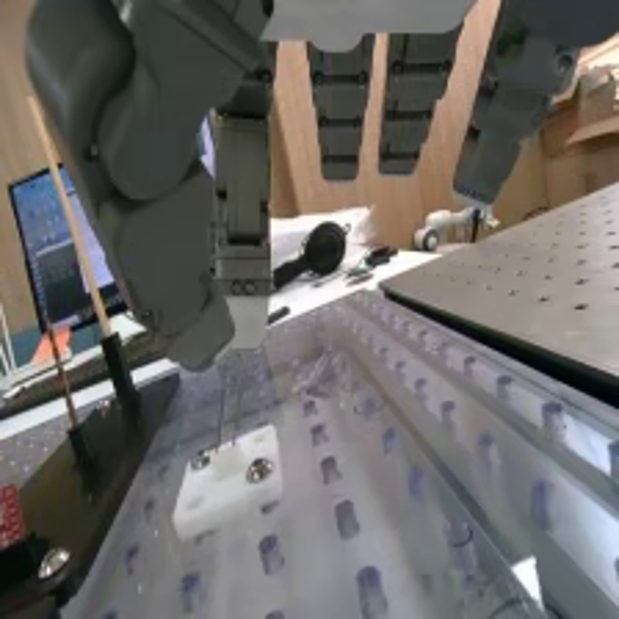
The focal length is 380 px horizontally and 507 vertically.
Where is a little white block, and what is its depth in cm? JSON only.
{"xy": [230, 484], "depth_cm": 13.8}
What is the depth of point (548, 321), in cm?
18.5
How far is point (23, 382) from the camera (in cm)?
113.0
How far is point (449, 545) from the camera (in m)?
0.096
